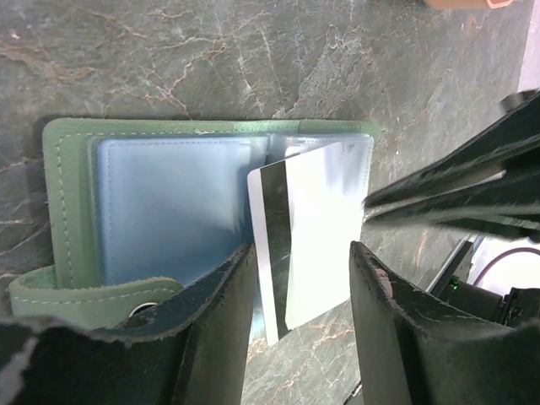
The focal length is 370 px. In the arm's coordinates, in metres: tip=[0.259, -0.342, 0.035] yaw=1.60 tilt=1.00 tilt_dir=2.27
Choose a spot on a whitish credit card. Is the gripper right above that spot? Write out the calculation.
Whitish credit card: at (313, 228)
Spot straight below the gripper: (276, 240)
Gap right in the picture ~ 0.022 m
Gap up in the picture ~ -0.001 m
Picture right, in the arm's axes = (cos(yaw), sin(yaw)) = (cos(1.60), sin(1.60)) = (-0.029, 1.000)
Picture up, in the arm's axes = (-sin(yaw), cos(yaw)) = (-1.000, -0.029)
Move = gap right * picture right + gap up * picture up = 0.022 * (-0.029, 1.000) + (-0.001) * (-1.000, -0.029) = (0.000, 0.022) m
Goal = tip + move = (0.259, -0.342) + (0.000, 0.022) = (0.259, -0.320) m
Length of the move = sqrt(0.000**2 + 0.022**2) = 0.022 m
Lined up (within 0.02 m)? 0.022 >= 0.02, so no
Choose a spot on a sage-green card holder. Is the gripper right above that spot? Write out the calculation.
Sage-green card holder: at (61, 194)
Spot straight below the gripper: (276, 240)
Gap right in the picture ~ -0.072 m
Gap up in the picture ~ 0.036 m
Picture right, in the arm's axes = (cos(yaw), sin(yaw)) = (cos(1.60), sin(1.60)) = (-0.029, 1.000)
Picture up, in the arm's axes = (-sin(yaw), cos(yaw)) = (-1.000, -0.029)
Move = gap right * picture right + gap up * picture up = -0.072 * (-0.029, 1.000) + 0.036 * (-1.000, -0.029) = (-0.034, -0.073) m
Goal = tip + move = (0.259, -0.342) + (-0.034, -0.073) = (0.225, -0.415) m
Length of the move = sqrt((-0.034)**2 + (-0.073)**2) = 0.081 m
Lined up (within 0.02 m)? 0.081 >= 0.02, so no
